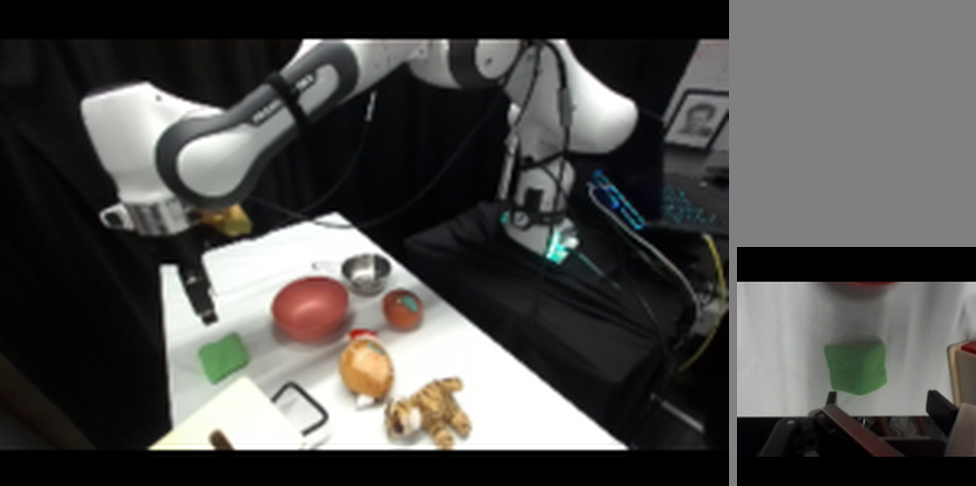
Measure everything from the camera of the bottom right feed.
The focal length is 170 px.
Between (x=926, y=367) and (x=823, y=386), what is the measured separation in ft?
0.621

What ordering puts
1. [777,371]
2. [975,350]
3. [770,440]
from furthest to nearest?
[777,371] > [975,350] > [770,440]

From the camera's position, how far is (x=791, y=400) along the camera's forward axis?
305mm

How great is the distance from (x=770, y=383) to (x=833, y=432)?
24.6 cm

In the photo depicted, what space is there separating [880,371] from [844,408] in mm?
103

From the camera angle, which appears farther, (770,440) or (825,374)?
(825,374)

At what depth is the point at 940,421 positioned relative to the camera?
128mm

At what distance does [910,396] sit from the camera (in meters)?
0.324

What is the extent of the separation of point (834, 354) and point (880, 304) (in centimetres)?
10.8

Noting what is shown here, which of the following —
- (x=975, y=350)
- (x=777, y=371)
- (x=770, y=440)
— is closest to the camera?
(x=770, y=440)

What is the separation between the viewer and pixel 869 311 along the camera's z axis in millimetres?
273

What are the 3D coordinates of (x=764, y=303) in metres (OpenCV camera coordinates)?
(-0.142, -0.097, 0.254)

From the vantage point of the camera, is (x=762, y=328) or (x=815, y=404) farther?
(x=815, y=404)

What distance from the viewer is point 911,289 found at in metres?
0.268

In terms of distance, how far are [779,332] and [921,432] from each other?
0.874 m

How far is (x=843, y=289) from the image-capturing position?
0.850 ft

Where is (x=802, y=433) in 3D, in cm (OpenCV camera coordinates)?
(-3.2, 4.0, 9.7)

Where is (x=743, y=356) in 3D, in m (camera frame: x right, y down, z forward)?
(-0.189, -0.017, 0.273)

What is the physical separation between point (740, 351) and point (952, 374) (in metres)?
0.368

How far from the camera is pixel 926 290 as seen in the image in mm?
271

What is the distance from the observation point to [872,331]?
0.926 feet

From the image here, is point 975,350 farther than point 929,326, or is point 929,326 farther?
point 929,326

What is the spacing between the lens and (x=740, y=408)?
0.300 meters
